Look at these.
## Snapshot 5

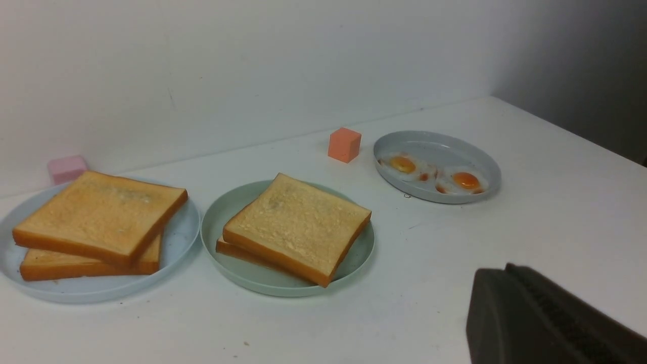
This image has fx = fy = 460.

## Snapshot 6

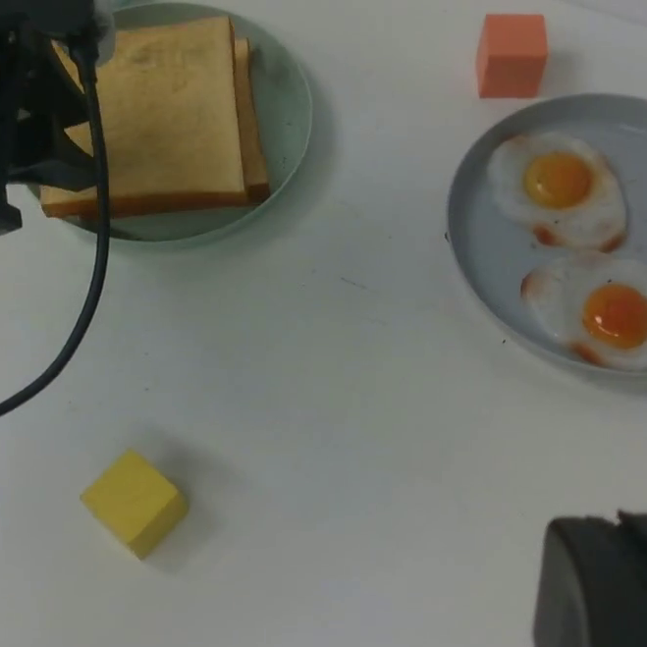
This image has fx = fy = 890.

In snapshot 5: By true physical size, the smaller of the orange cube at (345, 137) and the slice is the orange cube.
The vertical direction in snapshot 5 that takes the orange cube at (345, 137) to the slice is down.
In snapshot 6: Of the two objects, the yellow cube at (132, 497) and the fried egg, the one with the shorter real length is the yellow cube.
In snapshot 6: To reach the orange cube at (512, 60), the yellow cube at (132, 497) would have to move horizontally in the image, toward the right.
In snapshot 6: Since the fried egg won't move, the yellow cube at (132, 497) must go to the right in the image to meet it.
